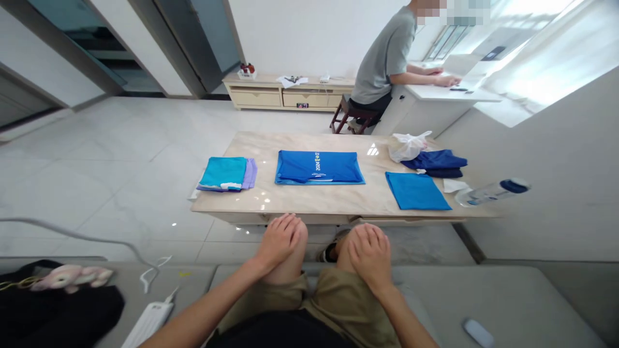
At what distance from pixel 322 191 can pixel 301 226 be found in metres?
0.272

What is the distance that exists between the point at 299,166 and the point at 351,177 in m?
0.272

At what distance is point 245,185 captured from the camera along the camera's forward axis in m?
0.686

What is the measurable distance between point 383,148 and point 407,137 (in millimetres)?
184

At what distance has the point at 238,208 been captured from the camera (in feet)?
2.075

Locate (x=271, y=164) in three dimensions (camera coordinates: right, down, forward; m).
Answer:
(-0.187, -0.069, 0.789)

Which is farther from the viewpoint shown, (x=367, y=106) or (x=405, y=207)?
(x=367, y=106)

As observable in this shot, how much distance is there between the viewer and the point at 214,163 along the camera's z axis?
694mm

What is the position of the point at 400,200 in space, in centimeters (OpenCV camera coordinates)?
(41.9, 15.1, 67.3)

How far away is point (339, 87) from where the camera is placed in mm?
1830

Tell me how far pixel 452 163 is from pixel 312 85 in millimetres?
1744

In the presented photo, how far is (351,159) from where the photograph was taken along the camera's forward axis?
83.6 cm

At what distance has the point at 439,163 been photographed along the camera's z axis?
2.582 ft

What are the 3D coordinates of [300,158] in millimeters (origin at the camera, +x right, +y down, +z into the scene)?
(-36, -116, 827)

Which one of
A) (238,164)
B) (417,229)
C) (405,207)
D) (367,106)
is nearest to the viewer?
(405,207)

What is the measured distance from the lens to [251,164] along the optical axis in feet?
2.510

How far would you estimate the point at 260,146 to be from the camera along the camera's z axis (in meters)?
0.889

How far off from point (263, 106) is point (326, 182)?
1.897 meters

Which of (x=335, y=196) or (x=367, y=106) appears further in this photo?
(x=367, y=106)

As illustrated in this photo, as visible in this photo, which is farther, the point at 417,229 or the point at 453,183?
the point at 417,229

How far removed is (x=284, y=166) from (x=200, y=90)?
8.563ft

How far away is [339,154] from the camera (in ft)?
2.859

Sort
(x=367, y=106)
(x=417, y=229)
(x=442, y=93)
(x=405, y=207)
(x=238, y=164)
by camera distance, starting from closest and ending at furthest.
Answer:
(x=405, y=207)
(x=238, y=164)
(x=442, y=93)
(x=417, y=229)
(x=367, y=106)
